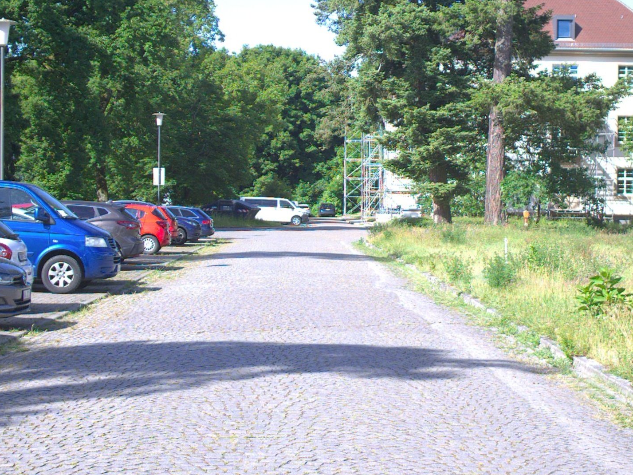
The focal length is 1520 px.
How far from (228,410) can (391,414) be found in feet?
3.82

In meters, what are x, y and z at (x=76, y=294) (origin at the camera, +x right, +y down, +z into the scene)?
(-4.02, 0.95, 25.48)

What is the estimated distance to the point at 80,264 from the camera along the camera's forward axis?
2631 centimetres

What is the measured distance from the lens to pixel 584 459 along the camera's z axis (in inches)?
368

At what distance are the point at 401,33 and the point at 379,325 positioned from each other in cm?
4698

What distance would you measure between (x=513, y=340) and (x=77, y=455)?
366 inches

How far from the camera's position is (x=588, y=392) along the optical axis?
13.0m

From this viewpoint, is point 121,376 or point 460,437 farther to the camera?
point 121,376

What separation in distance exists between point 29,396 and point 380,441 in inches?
139

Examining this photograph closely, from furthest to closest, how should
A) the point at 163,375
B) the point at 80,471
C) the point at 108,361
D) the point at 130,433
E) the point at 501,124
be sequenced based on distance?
the point at 501,124, the point at 108,361, the point at 163,375, the point at 130,433, the point at 80,471

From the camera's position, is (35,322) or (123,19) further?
(123,19)

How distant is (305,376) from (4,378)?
2.64 m

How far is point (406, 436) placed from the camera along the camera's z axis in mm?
9871

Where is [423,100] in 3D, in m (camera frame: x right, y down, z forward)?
(4.72, -6.03, 67.11)

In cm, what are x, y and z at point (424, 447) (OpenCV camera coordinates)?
(67, 130, 947)

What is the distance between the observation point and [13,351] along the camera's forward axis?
16042mm

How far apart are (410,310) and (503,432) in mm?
11591

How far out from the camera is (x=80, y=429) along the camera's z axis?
9.99 meters

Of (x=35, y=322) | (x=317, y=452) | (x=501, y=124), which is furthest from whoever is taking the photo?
(x=501, y=124)

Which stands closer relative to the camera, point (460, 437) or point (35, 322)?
point (460, 437)

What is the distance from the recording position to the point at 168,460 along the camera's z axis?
8755 millimetres

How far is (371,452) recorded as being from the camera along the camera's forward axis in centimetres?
916

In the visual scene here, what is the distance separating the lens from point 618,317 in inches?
664
